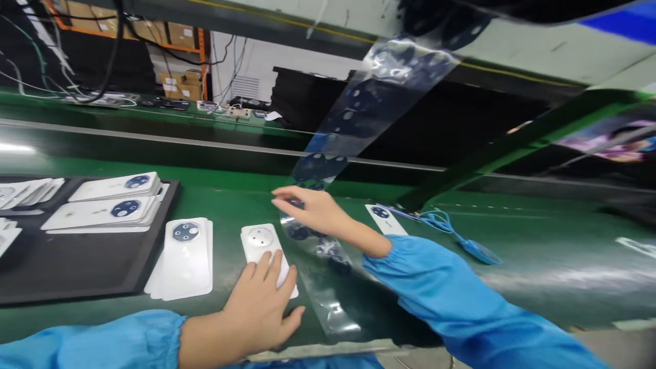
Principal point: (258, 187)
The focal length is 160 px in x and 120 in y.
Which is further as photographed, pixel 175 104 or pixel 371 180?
pixel 175 104

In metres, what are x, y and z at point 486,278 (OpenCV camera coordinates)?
(0.536, 0.285, 0.384)

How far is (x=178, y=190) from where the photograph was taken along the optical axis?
407 mm

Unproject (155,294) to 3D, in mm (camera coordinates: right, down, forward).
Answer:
(-164, 223, 255)

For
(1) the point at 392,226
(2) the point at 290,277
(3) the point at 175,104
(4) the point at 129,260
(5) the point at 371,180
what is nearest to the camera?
(4) the point at 129,260

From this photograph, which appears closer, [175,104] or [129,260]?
[129,260]

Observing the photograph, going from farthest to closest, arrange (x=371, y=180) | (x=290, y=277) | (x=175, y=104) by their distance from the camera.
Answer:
(x=175, y=104), (x=371, y=180), (x=290, y=277)

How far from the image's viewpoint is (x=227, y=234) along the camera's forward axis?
35.4 centimetres

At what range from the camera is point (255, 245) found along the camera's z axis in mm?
345

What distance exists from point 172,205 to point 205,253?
0.527ft

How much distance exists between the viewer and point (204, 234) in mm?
338

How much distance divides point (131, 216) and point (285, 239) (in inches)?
12.77

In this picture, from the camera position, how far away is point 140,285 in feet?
0.837

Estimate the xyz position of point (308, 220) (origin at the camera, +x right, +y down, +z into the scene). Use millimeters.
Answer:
(80, 72, 270)

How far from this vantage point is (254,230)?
368 millimetres

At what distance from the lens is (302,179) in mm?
382

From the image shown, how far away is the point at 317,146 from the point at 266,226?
9.98 inches

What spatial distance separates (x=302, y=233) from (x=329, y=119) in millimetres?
316

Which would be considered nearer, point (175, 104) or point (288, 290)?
point (288, 290)

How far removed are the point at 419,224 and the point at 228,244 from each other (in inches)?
23.44

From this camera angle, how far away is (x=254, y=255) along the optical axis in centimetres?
32.8

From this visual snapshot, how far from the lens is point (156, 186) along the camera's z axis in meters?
0.381

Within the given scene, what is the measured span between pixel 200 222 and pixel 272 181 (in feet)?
0.912
